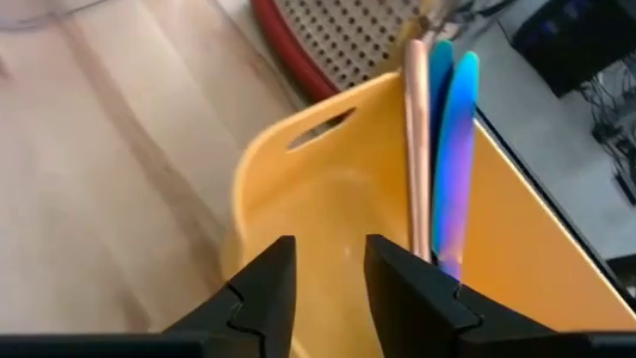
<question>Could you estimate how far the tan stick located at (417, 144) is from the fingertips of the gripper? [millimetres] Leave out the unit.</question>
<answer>97</answer>
